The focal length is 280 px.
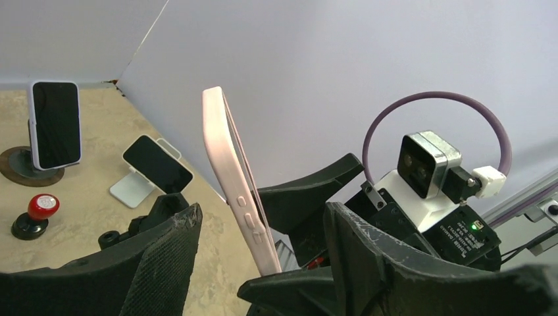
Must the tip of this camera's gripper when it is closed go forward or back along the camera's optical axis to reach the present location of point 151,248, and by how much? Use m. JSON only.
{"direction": "back", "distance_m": 0.058}

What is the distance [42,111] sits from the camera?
44.8cm

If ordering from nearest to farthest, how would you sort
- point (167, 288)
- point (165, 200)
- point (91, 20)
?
point (167, 288)
point (165, 200)
point (91, 20)

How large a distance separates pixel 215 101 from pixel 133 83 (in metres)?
0.90

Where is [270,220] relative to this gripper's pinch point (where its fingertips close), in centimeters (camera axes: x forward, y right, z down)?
(10.8, -0.4, 2.9)

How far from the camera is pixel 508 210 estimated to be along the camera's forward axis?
27.50 inches

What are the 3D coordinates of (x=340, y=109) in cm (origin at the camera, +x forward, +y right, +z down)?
(75.1, 15.2, -13.6)

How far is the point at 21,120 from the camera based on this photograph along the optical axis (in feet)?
1.85

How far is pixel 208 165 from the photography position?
2.961ft

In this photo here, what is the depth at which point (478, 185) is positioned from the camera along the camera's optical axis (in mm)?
195

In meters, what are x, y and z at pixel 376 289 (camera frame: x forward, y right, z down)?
(0.084, 0.028, 0.039)

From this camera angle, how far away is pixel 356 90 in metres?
0.73

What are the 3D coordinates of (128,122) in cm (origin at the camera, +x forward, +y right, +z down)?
(78.9, -43.4, -10.7)

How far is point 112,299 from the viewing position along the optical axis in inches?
2.74

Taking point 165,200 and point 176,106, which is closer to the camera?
point 165,200

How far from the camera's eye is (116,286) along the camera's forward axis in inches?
2.82

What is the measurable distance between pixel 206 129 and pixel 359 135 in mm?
677

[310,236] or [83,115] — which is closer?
[310,236]

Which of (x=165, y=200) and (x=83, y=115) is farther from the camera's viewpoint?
(x=83, y=115)

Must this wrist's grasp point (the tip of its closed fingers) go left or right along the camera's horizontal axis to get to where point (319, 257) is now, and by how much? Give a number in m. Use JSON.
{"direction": "right", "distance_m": 0.039}

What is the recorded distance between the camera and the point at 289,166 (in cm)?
83.3

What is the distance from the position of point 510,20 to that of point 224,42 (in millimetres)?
681

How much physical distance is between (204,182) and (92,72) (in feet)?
1.44

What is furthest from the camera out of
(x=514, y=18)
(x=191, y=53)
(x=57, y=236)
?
(x=191, y=53)

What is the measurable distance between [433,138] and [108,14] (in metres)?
0.78

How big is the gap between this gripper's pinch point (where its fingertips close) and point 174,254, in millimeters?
54

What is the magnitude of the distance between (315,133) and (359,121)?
0.401ft
